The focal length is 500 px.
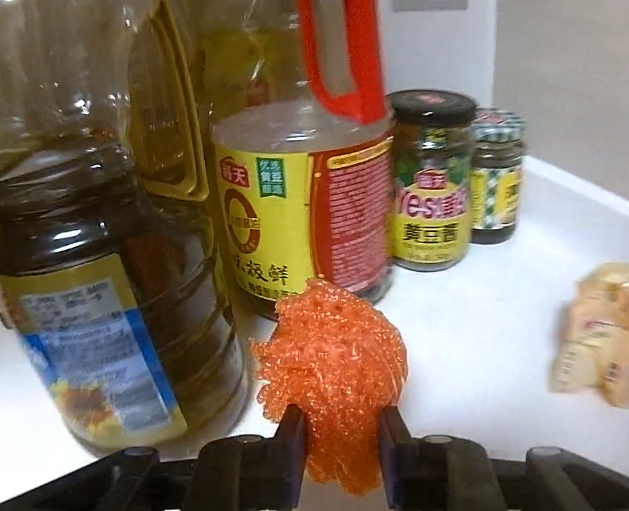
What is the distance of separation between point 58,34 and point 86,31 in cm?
1.1

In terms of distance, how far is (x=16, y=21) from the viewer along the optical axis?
0.144 meters

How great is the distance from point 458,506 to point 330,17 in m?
0.238

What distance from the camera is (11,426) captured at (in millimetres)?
262

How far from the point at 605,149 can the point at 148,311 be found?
34.1 centimetres

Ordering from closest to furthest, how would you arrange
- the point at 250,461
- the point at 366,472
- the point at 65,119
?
the point at 250,461 < the point at 366,472 < the point at 65,119

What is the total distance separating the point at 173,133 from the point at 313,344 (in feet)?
0.359

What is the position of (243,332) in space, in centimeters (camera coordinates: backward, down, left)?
(-32.7, 5.0, 4.7)

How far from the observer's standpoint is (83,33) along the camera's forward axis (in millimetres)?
158

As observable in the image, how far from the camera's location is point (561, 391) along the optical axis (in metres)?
0.256

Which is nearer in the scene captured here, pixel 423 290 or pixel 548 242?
pixel 423 290

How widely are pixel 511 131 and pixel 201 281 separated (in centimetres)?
25.9

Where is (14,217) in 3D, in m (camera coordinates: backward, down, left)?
(-0.166, -0.017, 0.114)

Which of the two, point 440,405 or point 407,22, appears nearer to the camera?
point 440,405

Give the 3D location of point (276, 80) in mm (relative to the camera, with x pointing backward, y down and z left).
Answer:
(-255, -93, 21)

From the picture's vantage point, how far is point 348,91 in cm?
26.0

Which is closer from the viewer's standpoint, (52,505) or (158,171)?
(52,505)

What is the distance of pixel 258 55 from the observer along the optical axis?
0.250 m

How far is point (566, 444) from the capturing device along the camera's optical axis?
226 millimetres

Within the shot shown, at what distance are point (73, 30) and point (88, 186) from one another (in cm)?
5.9

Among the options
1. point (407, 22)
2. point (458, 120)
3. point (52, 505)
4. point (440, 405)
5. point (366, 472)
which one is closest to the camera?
point (52, 505)

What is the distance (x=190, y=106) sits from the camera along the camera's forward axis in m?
0.210

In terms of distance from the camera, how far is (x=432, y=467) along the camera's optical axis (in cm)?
9.5
